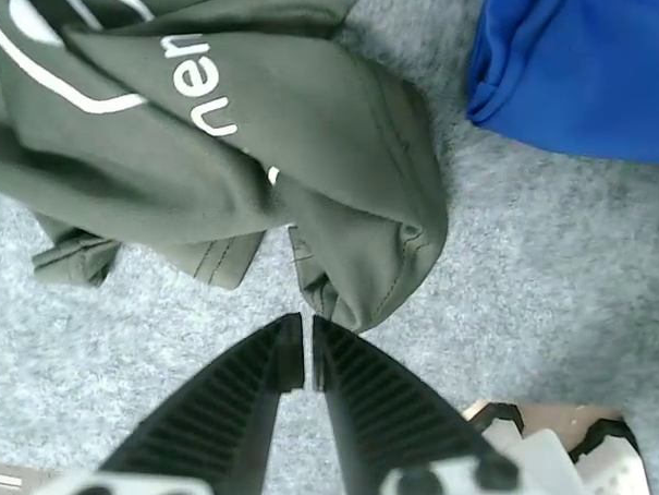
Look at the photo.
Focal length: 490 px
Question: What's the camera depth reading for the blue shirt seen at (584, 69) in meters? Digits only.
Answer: 0.168

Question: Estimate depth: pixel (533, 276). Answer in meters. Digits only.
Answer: 0.196

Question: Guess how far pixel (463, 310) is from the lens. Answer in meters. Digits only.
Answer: 0.204

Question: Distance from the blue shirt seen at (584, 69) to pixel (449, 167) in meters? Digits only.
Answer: 0.054

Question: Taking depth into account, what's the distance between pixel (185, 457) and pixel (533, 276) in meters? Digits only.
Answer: 0.155

